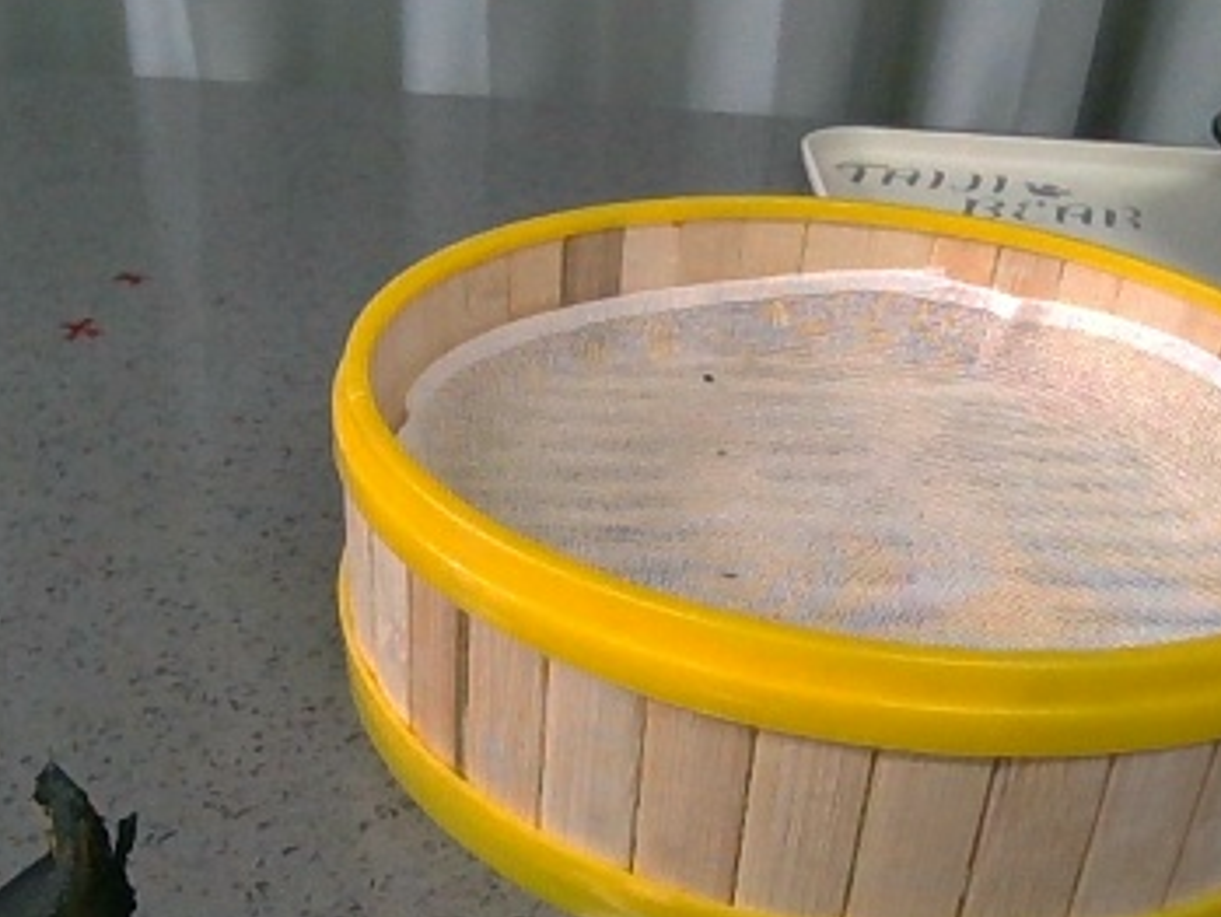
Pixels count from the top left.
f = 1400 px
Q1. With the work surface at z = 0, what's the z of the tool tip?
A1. ~10.7 centimetres

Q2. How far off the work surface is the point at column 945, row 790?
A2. ~4.6 centimetres

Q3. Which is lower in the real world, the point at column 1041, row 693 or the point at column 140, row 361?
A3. The point at column 140, row 361

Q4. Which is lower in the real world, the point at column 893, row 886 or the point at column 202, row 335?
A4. The point at column 202, row 335

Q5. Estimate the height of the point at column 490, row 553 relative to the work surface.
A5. ~6.4 centimetres

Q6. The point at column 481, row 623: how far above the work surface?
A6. ~5.2 centimetres

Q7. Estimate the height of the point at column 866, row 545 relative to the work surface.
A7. ~2.8 centimetres

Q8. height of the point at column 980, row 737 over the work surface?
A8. ~5.6 centimetres

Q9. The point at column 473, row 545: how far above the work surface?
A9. ~6.4 centimetres

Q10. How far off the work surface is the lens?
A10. ~17.9 centimetres

